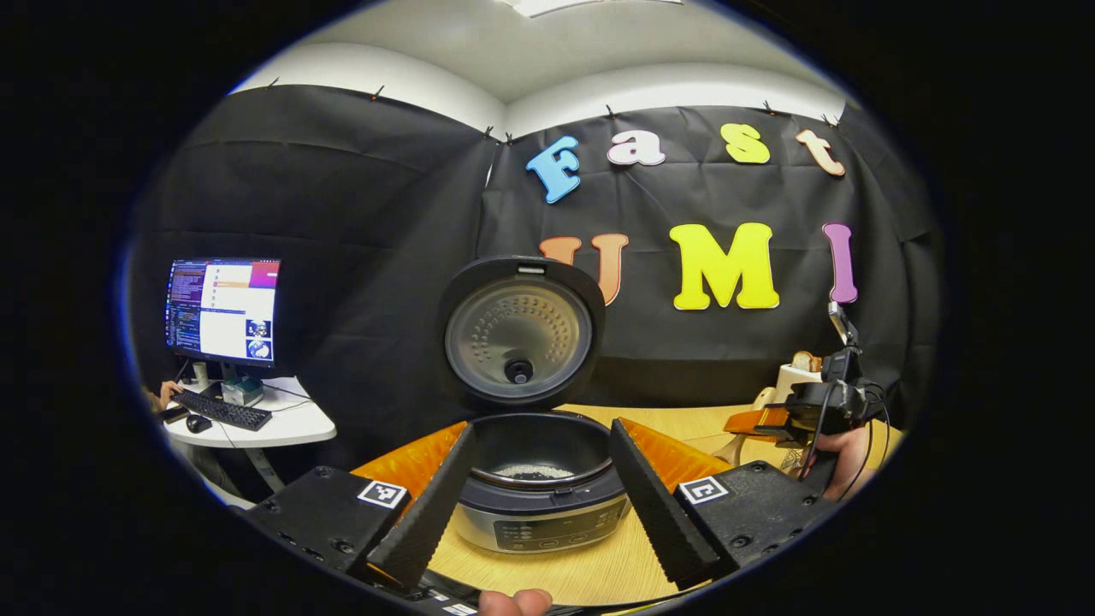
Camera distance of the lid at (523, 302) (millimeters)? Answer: 316mm
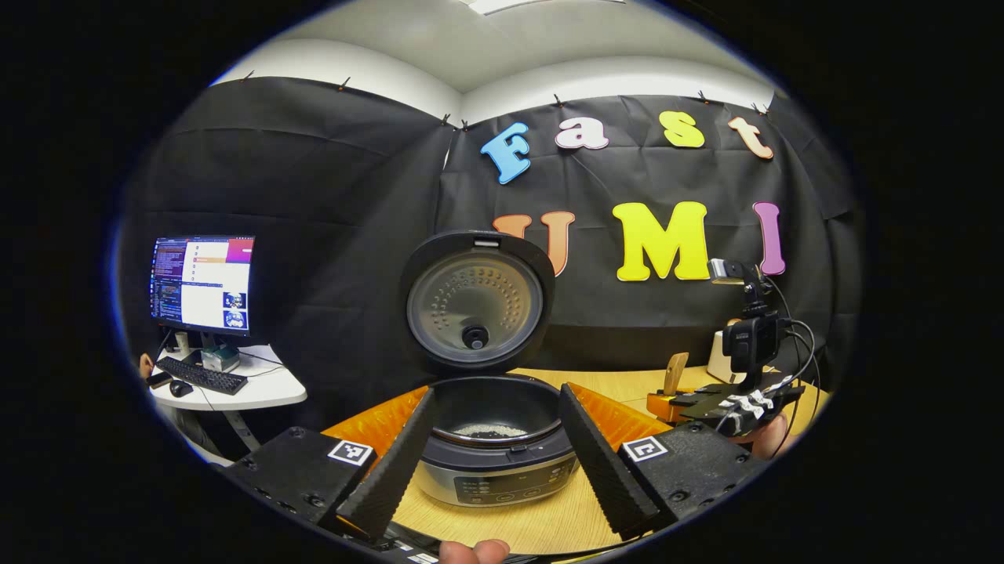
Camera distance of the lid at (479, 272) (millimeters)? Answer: 312mm
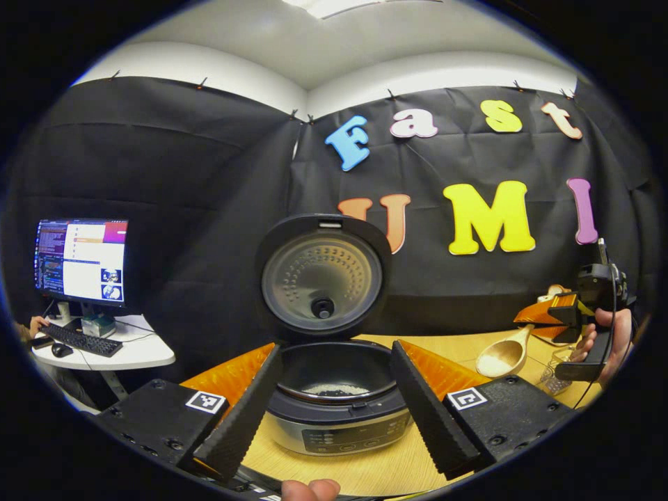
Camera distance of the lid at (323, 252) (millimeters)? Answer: 316mm
